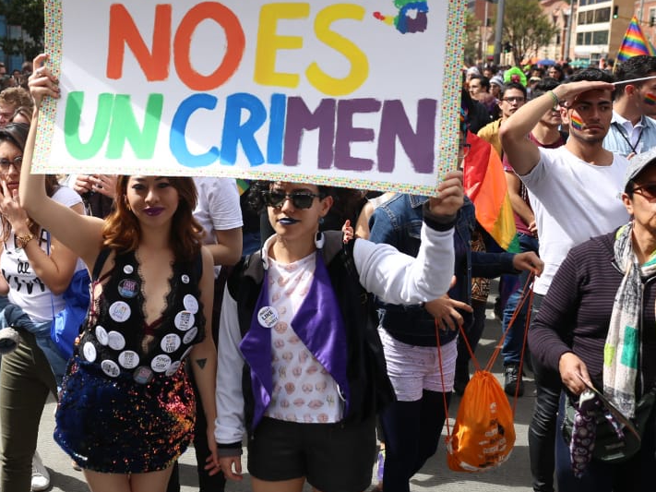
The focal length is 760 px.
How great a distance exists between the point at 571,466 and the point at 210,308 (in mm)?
1375

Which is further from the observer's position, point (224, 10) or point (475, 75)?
point (475, 75)

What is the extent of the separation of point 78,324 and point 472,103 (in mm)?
7354

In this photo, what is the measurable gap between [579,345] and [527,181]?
0.94 metres

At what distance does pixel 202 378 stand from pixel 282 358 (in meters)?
0.38

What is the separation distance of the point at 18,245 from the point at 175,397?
1.01 m

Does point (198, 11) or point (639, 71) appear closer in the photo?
point (198, 11)

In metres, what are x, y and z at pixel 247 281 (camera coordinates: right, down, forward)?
(-0.28, 0.12, 2.59)

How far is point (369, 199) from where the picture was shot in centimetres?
358

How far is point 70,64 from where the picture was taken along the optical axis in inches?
91.5

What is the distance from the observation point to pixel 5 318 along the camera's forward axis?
125 inches

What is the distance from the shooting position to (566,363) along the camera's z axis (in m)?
2.74

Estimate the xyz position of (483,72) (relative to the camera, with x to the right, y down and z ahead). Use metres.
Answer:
(4.21, -4.74, 21.16)

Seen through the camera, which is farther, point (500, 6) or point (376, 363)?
point (500, 6)

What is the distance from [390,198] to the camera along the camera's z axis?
10.8ft

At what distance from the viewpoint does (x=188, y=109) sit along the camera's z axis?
2.28 meters

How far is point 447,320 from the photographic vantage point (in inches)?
119

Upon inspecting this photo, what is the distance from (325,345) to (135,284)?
684mm

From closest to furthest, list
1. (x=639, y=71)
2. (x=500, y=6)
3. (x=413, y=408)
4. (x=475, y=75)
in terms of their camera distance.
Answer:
(x=413, y=408) → (x=639, y=71) → (x=475, y=75) → (x=500, y=6)

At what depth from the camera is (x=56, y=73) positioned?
2316 mm

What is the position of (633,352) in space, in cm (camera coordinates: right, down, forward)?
(100, 35, 262)

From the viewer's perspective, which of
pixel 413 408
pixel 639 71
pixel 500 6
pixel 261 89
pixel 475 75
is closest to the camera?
pixel 261 89

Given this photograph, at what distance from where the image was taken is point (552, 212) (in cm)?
357
